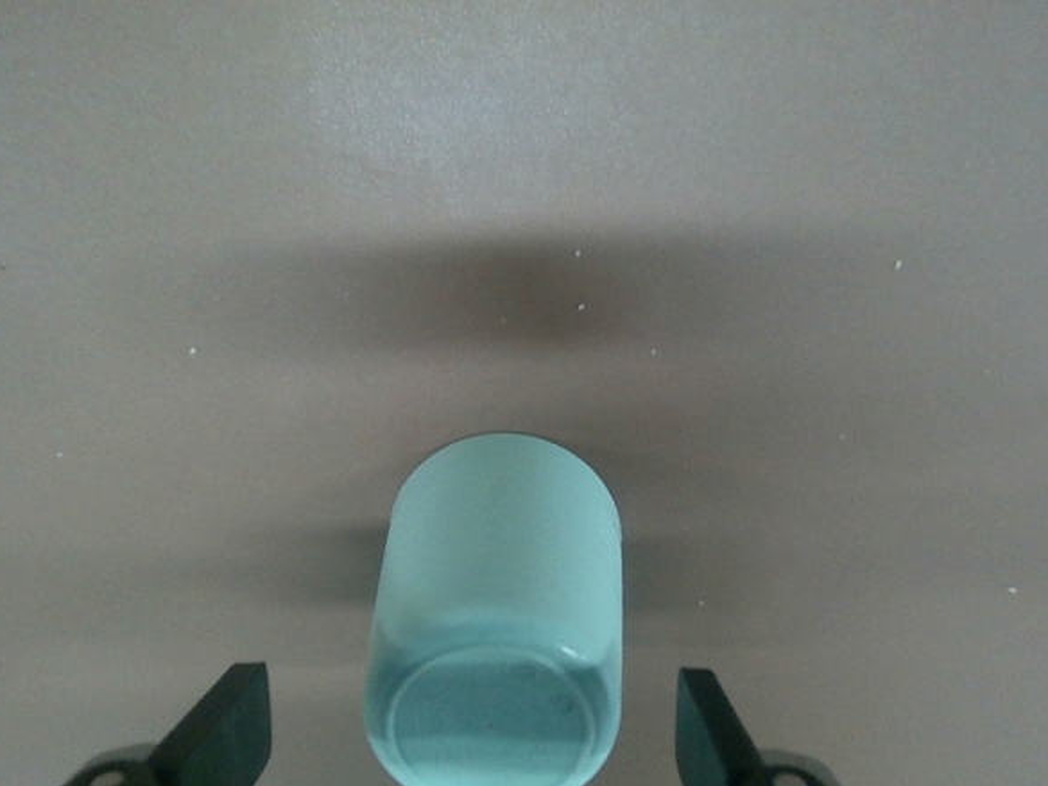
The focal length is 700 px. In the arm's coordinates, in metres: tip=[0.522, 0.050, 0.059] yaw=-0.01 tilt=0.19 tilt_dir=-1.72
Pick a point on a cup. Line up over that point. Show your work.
Cup: pixel (495, 636)
Where the gripper would land: (479, 684)
Gap right in the picture ≈ 0.006 m
Gap up in the picture ≈ 0.026 m
Picture right, in the arm's axes = (cos(yaw), sin(yaw)) = (cos(-0.01), sin(-0.01)) = (1.000, -0.010)
Picture up, in the arm's axes = (-sin(yaw), cos(yaw)) = (0.010, 1.000)
Move = gap right × picture right + gap up × picture up = 0.006 × (1.000, -0.010) + 0.026 × (0.010, 1.000) = (0.006, 0.026) m
Goal = tip + move = (0.522, 0.050) + (0.006, 0.026) = (0.528, 0.076) m
Distance to move = √(0.006² + 0.026²) = 0.027 m
Lined up already (within 0.02 m)? 0.027 ≥ 0.02, so no
